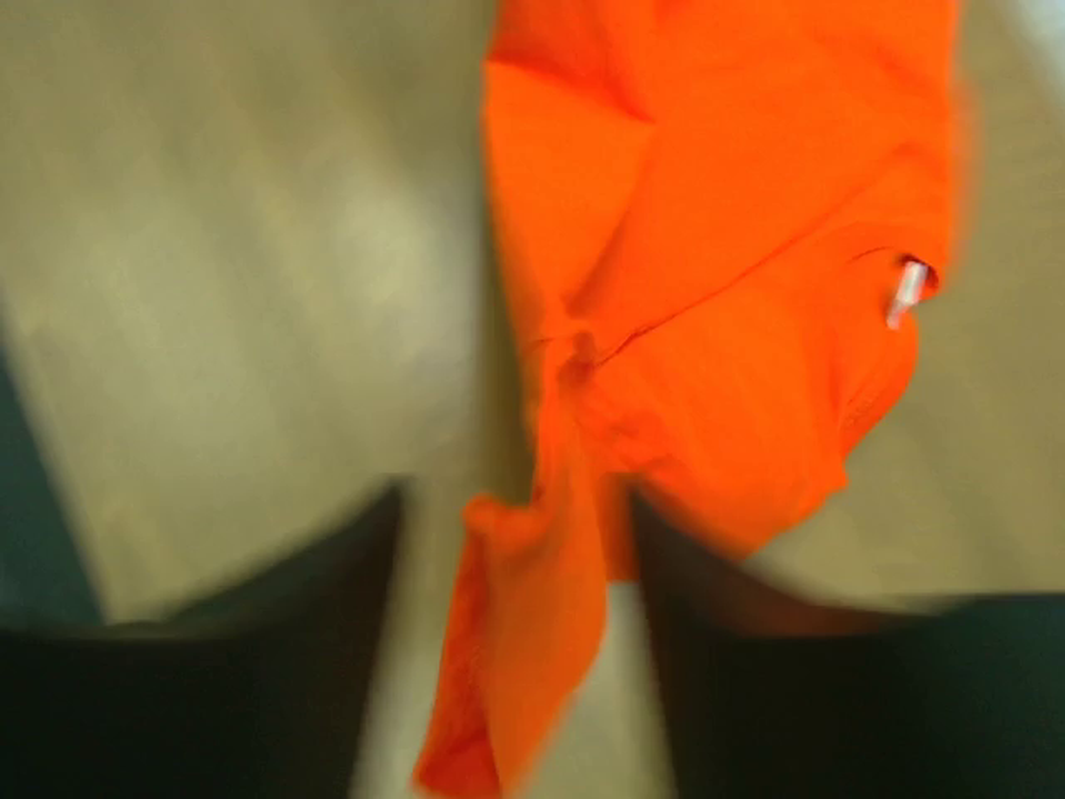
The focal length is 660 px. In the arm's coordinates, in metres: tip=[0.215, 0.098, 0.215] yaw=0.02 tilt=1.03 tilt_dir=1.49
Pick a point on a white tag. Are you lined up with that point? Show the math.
White tag: pixel (907, 295)
Going straight down, the gripper lands at: (465, 497)
Gap right in the picture ≈ 0.257 m
Gap up in the picture ≈ 0.114 m
Picture right, in the arm's axes = (cos(yaw), sin(yaw)) = (cos(0.02), sin(0.02)) = (1.000, 0.020)
Picture up, in the arm's axes = (-sin(yaw), cos(yaw)) = (-0.020, 1.000)
Move = gap right × picture right + gap up × picture up = 0.257 × (1.000, 0.020) + 0.114 × (-0.020, 1.000) = (0.255, 0.119) m
Target = tip + move = (0.215, 0.098) + (0.255, 0.119) = (0.470, 0.217) m
Length of the move = √(0.255² + 0.119²) = 0.281 m
Lined up (within 0.02 m)? 0.281 ≥ 0.02, so no
